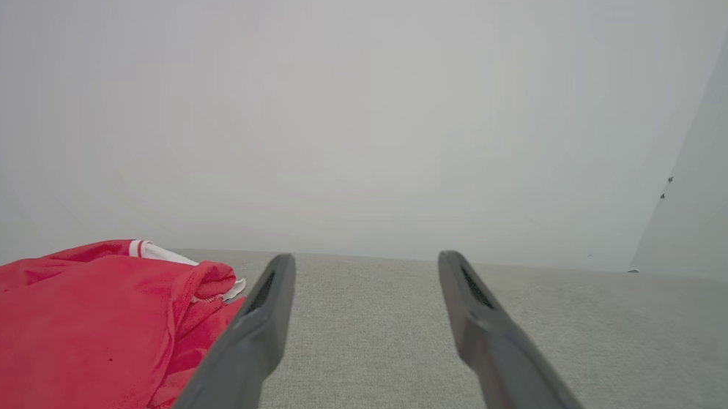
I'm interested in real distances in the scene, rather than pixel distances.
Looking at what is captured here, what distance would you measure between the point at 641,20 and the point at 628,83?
10.0 cm

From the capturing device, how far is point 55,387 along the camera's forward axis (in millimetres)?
208

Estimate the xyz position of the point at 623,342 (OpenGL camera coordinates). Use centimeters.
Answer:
(25.5, -13.6, -34.2)

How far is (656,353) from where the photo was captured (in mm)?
331

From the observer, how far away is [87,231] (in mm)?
579

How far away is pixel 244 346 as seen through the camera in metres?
0.07

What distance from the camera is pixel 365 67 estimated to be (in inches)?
21.37

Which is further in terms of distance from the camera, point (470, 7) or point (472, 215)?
point (472, 215)

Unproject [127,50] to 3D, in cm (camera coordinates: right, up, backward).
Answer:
(-32.8, 21.5, -49.6)

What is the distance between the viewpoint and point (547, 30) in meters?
0.56

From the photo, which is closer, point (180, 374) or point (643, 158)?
point (180, 374)

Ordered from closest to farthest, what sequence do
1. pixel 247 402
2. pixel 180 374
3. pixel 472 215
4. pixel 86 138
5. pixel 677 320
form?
pixel 247 402
pixel 180 374
pixel 677 320
pixel 86 138
pixel 472 215

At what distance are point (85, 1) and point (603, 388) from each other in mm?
733

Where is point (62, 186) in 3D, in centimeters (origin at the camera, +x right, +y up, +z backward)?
(-46.7, 2.7, -55.1)

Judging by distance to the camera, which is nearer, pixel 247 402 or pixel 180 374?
pixel 247 402

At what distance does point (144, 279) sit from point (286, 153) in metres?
0.31

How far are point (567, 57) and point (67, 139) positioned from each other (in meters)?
0.79

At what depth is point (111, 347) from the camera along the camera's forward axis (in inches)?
9.35

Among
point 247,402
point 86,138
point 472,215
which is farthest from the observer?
point 472,215

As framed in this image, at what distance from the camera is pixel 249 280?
16.13 inches

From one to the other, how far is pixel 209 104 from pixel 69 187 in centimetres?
25.9

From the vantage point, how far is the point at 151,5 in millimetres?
480

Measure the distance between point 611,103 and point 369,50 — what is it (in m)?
0.44
